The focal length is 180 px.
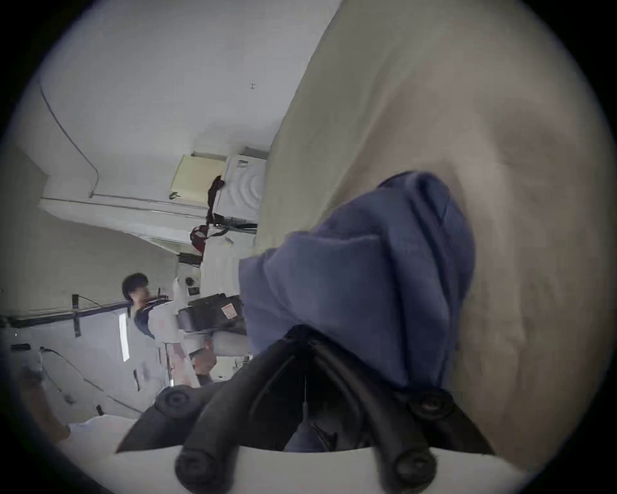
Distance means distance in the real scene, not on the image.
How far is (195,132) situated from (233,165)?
491mm

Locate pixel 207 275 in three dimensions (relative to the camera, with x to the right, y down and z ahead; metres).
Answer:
(-0.670, 0.185, 1.083)

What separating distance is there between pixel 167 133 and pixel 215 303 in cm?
174.8

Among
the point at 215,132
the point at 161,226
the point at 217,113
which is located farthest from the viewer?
the point at 161,226

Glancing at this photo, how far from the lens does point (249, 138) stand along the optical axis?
4.196 ft

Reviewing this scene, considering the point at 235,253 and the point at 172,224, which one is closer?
the point at 235,253

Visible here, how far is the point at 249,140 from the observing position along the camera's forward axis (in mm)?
1291

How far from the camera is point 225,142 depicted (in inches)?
51.17

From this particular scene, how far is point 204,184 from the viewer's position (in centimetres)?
135.3

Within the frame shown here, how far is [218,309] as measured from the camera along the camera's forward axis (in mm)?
221

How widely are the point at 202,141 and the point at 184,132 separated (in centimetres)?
19.4

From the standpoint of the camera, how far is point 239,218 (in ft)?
4.02

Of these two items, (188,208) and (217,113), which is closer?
(217,113)

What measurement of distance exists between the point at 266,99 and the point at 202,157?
95.7 centimetres

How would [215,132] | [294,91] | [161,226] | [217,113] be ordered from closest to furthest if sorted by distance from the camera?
[294,91], [217,113], [215,132], [161,226]

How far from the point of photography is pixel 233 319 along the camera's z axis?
22.1 cm

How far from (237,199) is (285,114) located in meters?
0.69

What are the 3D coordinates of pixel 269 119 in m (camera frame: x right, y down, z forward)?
(-0.280, -0.911, 1.082)

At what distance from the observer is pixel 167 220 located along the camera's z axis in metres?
1.75

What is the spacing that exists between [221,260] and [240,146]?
998 mm

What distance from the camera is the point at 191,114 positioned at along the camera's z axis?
3.070 feet

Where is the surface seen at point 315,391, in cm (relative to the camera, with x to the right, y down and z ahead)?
(0.4, 7.1, 7.3)

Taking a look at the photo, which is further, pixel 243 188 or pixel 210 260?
pixel 243 188
